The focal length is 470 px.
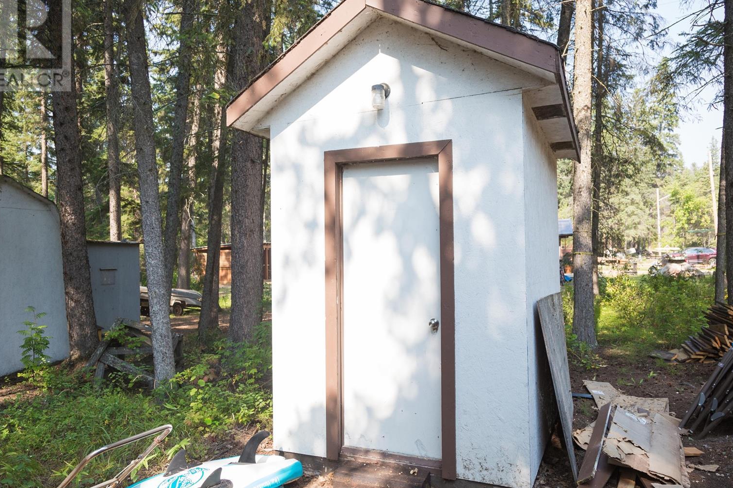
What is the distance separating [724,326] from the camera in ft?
24.7

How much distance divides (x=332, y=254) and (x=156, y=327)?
3773 mm

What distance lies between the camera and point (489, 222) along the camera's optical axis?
388 cm

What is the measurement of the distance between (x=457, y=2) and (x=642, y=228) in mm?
42968

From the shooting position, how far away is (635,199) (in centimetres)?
4822

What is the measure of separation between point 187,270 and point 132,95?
15.3 meters

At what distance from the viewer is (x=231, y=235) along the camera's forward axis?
348 inches

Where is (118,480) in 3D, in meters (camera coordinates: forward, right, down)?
(3.11, -1.65, 1.57)

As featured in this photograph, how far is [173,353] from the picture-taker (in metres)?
6.97

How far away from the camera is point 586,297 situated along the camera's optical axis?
30.1 feet

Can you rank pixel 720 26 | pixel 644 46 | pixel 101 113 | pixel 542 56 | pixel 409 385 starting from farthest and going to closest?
pixel 644 46
pixel 101 113
pixel 720 26
pixel 409 385
pixel 542 56

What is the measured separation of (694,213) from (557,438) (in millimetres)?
57583

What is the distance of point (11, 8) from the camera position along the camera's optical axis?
772 centimetres

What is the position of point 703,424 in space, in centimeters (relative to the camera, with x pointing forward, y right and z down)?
(524, 379, 204)

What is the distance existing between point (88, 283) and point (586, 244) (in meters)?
9.70

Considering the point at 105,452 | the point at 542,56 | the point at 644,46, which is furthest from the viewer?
the point at 644,46

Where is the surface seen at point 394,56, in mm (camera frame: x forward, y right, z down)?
(4244, 253, -1710)

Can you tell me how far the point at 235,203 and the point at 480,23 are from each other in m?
5.99

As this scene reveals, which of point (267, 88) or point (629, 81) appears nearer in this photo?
point (267, 88)

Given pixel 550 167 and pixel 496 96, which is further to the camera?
pixel 550 167

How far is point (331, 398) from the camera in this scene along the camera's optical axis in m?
4.31

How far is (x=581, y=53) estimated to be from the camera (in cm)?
909

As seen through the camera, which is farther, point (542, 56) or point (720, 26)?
point (720, 26)
